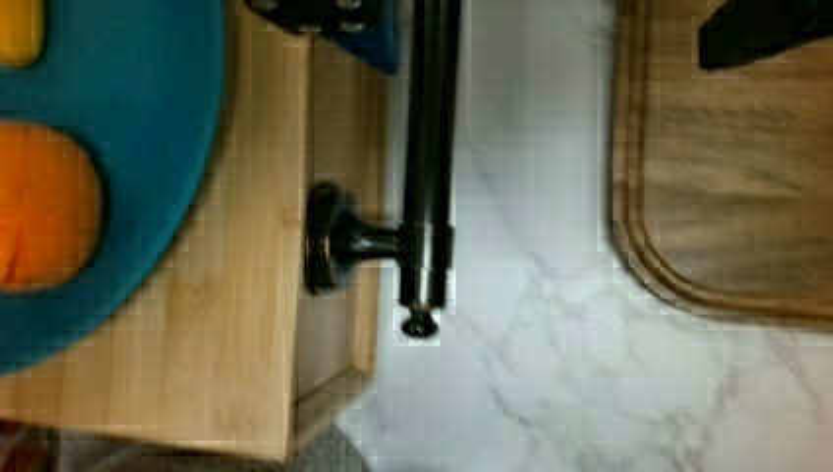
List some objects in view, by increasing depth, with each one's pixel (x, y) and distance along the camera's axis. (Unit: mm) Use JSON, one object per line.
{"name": "orange fruit", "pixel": [50, 187], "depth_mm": 210}
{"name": "orange fruit", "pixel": [22, 22], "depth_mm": 231}
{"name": "wooden drawer box", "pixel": [222, 349], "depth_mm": 232}
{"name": "blue plate", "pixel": [138, 85], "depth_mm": 233}
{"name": "wooden cutting board", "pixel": [721, 193], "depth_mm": 308}

